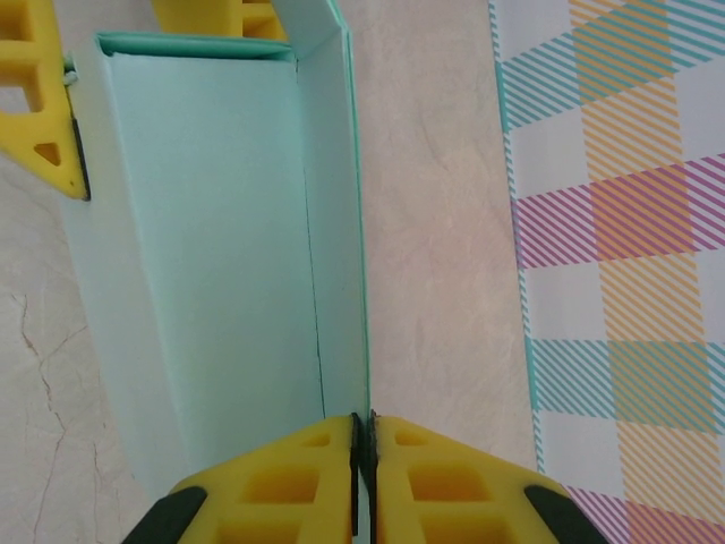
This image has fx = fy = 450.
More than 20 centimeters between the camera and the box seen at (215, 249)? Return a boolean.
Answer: False
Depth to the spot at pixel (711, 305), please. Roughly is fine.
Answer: Around 42 centimeters
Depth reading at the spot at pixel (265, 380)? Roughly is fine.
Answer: Around 10 centimeters
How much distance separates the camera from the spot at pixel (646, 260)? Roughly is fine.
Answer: Around 45 centimeters
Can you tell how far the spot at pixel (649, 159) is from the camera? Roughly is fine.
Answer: Around 45 centimeters
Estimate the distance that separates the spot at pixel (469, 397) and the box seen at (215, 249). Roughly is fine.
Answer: Around 40 centimeters
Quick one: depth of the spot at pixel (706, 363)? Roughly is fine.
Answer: Around 42 centimeters
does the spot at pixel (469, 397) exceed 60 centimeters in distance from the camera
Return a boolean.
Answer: False
